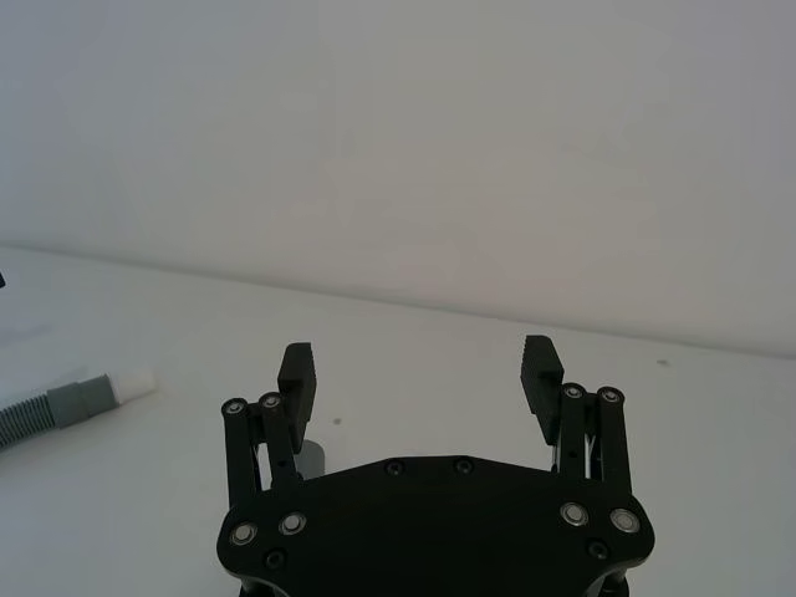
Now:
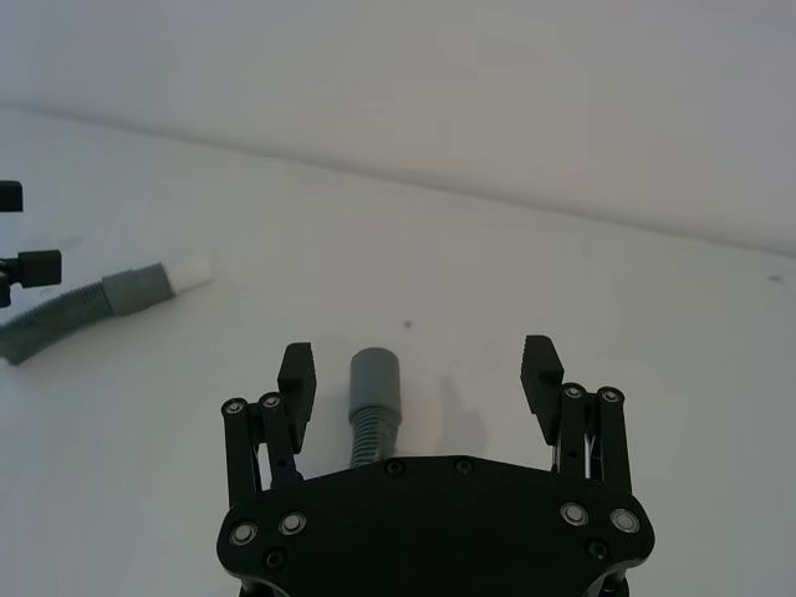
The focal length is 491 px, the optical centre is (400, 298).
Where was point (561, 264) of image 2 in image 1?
[478, 362]
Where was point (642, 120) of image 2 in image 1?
[532, 238]
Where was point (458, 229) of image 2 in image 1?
[386, 336]
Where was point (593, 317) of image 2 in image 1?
[506, 408]
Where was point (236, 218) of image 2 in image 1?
[183, 333]
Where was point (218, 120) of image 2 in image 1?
[172, 248]
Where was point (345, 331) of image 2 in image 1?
hidden
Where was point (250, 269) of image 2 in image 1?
[192, 378]
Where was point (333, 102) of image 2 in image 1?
[275, 231]
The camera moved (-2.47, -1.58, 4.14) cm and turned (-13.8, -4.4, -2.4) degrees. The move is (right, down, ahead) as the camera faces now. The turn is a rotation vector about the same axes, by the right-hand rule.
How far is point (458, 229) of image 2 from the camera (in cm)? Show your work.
Match in image 1: (386, 336)
Lens distortion: small
Without the rotation = (386, 336) rotated by (13.8, 4.4, 2.4) degrees = (425, 217)
Parallax in x = 425 − 458 = -33 px
Pixels from centre = 425 − 400 = 25 px
Depth = (focal length × move right − pixels from centre × move ahead) / parallax = (491 × (-2.47) − 25 × 4.14) / (-33) = (-1212.77 − 103.5) / (-33) = -1316.27 / (-33) = 39.9 cm
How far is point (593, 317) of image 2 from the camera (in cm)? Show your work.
Match in image 1: (506, 408)
Lens distortion: small
Without the rotation = (506, 408) rotated by (13.8, 4.4, 2.4) degrees = (541, 294)
Parallax in x = 541 − 593 = -52 px
Pixels from centre = 541 − 400 = 141 px
Depth = (focal length × move right − pixels from centre × move ahead) / parallax = (491 × (-2.47) − 141 × 4.14) / (-52) = (-1212.77 − 583.74) / (-52) = -1796.51 / (-52) = 34.5 cm
